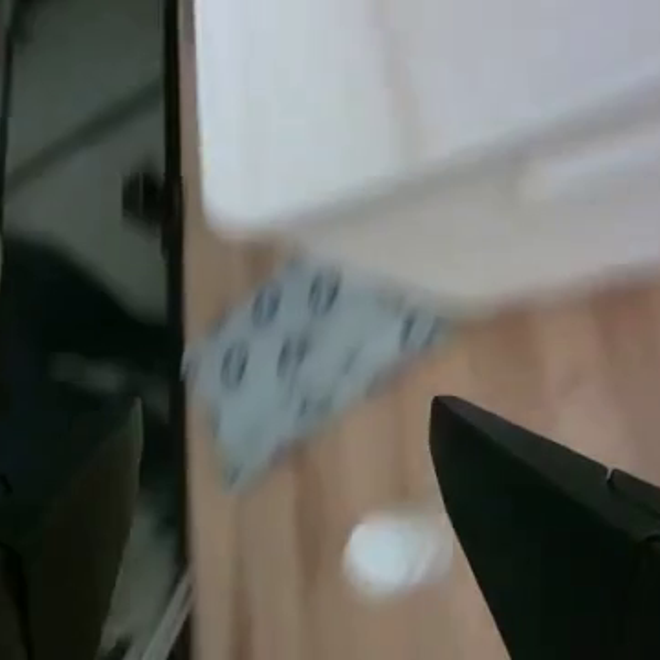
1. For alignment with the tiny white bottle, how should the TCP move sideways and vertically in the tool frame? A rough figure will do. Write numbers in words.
right eight centimetres, down twenty centimetres
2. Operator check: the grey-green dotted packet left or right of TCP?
right
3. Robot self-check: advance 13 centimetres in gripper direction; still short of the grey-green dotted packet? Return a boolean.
true
